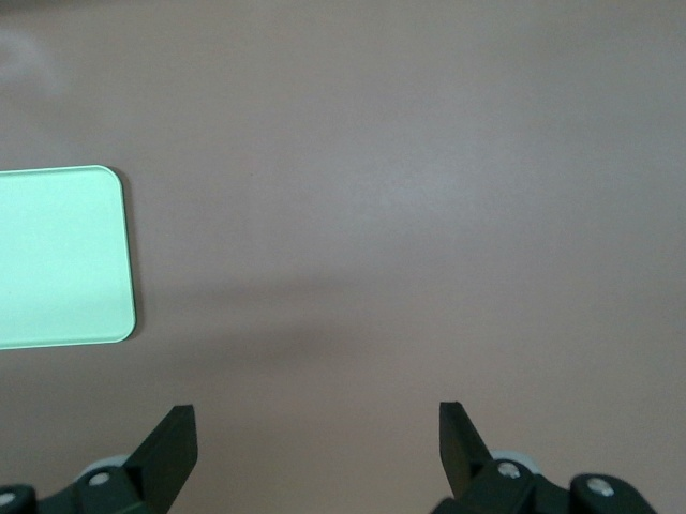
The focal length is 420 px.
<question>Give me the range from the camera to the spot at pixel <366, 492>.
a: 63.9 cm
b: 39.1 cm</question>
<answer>a: 63.9 cm</answer>
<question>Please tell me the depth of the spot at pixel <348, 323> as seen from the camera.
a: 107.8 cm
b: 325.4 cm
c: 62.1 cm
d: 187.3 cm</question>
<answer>c: 62.1 cm</answer>
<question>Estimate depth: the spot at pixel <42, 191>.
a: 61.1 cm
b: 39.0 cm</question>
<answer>a: 61.1 cm</answer>
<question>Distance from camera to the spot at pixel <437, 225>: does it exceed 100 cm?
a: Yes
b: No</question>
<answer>b: No</answer>
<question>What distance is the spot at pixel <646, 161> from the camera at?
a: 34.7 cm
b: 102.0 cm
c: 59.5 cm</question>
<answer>c: 59.5 cm</answer>
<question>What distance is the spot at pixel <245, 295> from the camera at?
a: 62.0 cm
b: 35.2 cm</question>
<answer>a: 62.0 cm</answer>
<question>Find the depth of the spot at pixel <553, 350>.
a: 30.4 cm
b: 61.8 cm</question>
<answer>b: 61.8 cm</answer>
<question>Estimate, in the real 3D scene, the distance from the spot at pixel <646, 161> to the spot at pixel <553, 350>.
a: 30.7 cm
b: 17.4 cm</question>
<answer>a: 30.7 cm</answer>
